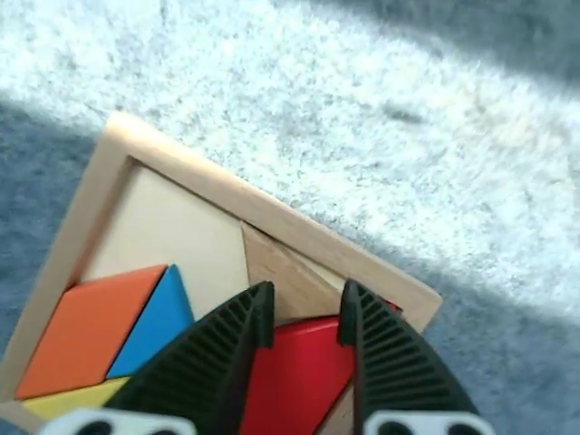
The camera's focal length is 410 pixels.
Operator: Depth estimate for the surface at <362, 97>, please. (in cm) Number only.
Robot: 13.0
Operator: So how far away from us is the surface at <427, 337> in this picture (cm)? Number only.
Robot: 14.6
Operator: Estimate the distance between the camera and the surface at <245, 51>. (in cm) Number only.
Robot: 12.9
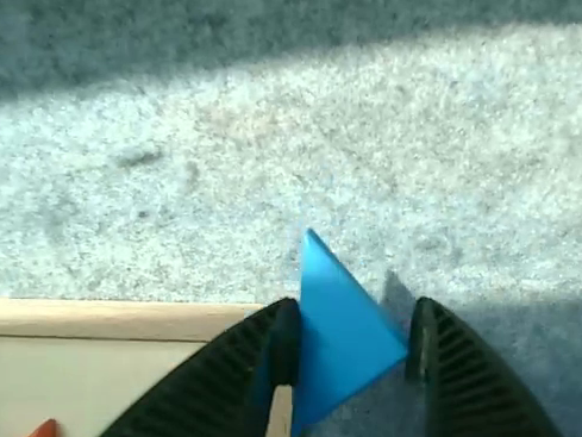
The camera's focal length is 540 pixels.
Operator: Depth estimate for the light blue triangle at <342, 328>, please. (in cm) Number only.
Robot: 12.0
Operator: So how far away from us is the surface at <107, 418> in this picture (cm)? Number only.
Robot: 18.2
Operator: Estimate the distance between the camera and the surface at <186, 374>. (in cm) Number only.
Robot: 9.9
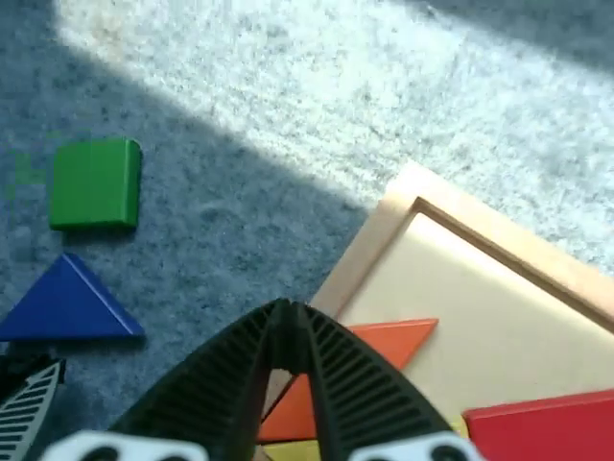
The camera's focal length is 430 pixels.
Operator: Depth estimate for the wooden tray at <366, 233>, please. (in cm) Number only.
Robot: 15.5
Operator: So how far away from us is the surface at <46, 257> in this picture (cm)? Number only.
Robot: 18.5
Operator: Estimate the distance between the camera and the surface at <131, 374>. (in cm) Number only.
Robot: 17.0
